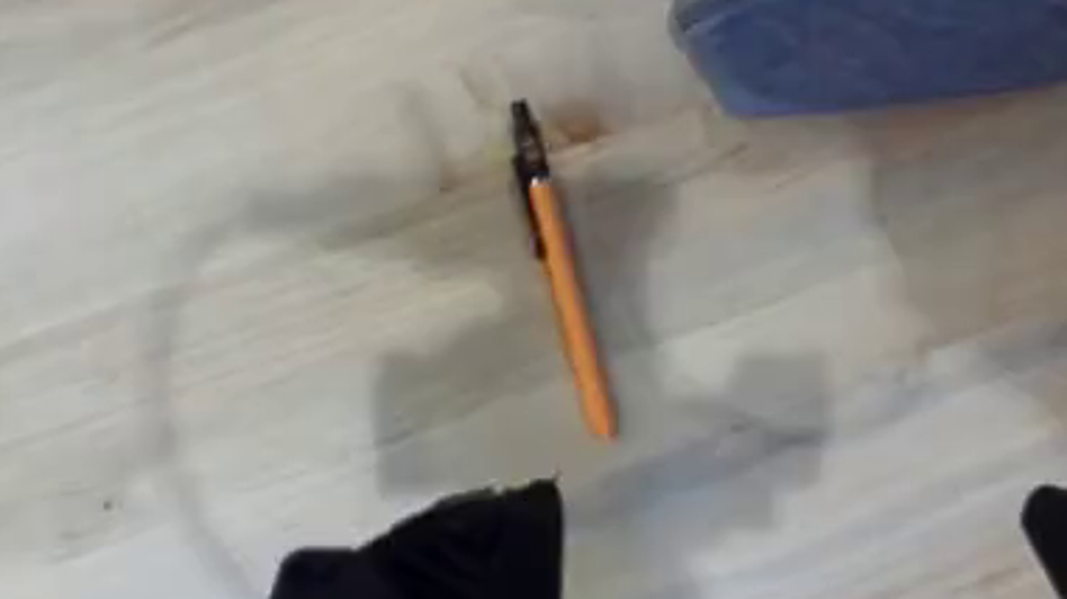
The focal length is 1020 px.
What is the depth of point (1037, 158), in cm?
45.3
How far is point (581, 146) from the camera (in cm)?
42.9
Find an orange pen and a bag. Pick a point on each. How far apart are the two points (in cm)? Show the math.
Orange pen: at (567, 272), depth: about 42.8 cm
Bag: at (953, 20), depth: about 36.6 cm
Difference in the image plane: about 16.0 cm
Depth difference = 42.8 - 36.6 = 6.2 cm
Straight-line distance = sqrt(difference in the image plane^2 + depth difference^2) = sqrt(16.0^2 + 6.2^2) = 17.2 cm
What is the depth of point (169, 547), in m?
0.432
